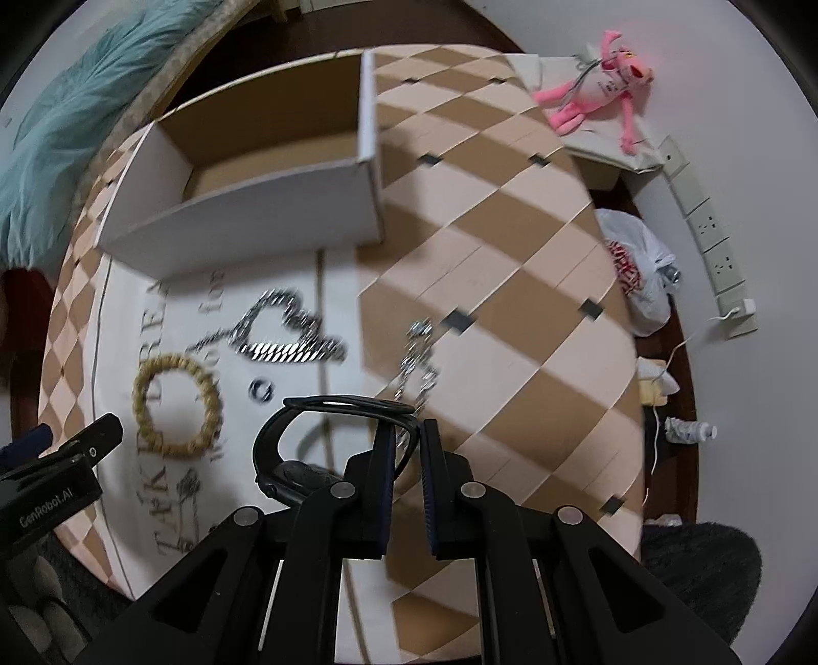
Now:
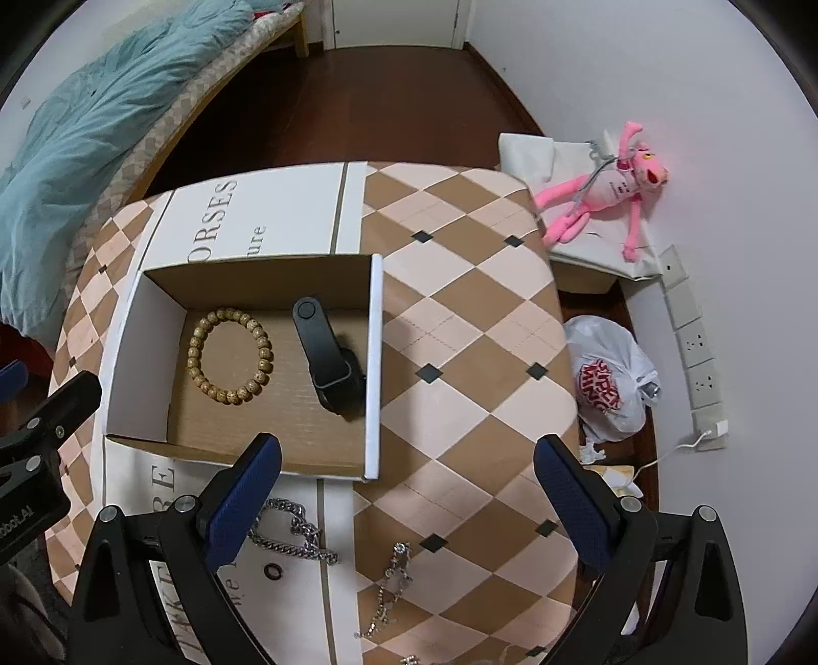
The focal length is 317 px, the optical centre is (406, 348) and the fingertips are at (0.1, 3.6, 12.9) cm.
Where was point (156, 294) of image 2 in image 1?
[162, 144]
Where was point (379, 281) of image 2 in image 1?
[369, 76]
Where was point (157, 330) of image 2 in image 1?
[161, 173]
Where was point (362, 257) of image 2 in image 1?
[352, 59]
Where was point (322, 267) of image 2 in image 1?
[313, 76]
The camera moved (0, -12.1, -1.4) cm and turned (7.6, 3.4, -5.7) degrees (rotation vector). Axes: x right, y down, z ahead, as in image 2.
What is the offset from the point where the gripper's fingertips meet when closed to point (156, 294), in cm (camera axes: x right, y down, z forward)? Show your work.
Same point in image 1: (162, 144)
Lens distortion: too large to triangulate
Depth by eye ≈ 17.9 cm
Right of the camera ≈ -18.8 cm
Down from the camera ≈ -4.0 cm
Offset = (right, down, depth) - fingertips = (-18.8, -4.0, 17.9) - (0.1, 3.6, 12.9) = (-18.9, -7.6, 5.0) cm
Between the fingers? no
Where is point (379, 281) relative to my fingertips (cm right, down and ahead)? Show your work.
Same point in image 1: (369, 76)
Lens distortion: too large to triangulate
Depth by eye ≈ 16.3 cm
Right of the camera = (x - centre x) · depth / focal length = (379 - 406) · 16.3 / 317 = -1.4 cm
Down from the camera = (y - centre y) · depth / focal length = (281 - 348) · 16.3 / 317 = -3.4 cm
Offset = (right, down, depth) - fingertips = (-1.4, -3.4, 16.3) - (0.1, 3.6, 12.9) = (-1.5, -7.0, 3.4) cm
Between the fingers? no
